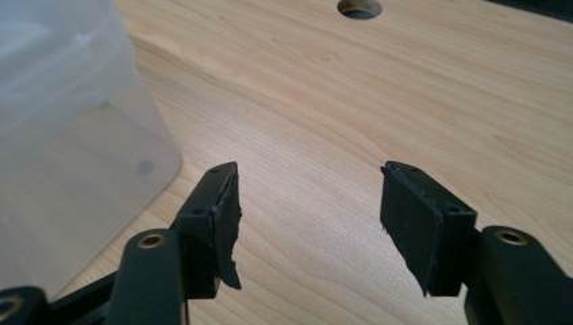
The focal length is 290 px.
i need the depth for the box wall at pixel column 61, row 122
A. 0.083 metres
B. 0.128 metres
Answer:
B
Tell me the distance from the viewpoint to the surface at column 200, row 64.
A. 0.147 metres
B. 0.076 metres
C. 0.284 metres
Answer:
C
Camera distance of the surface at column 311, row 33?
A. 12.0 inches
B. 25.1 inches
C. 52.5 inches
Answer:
A
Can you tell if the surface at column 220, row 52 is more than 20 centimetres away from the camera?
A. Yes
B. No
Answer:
A
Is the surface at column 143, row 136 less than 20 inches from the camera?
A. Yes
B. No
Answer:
A
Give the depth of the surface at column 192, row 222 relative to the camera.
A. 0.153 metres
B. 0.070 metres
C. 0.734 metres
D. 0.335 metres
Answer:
B
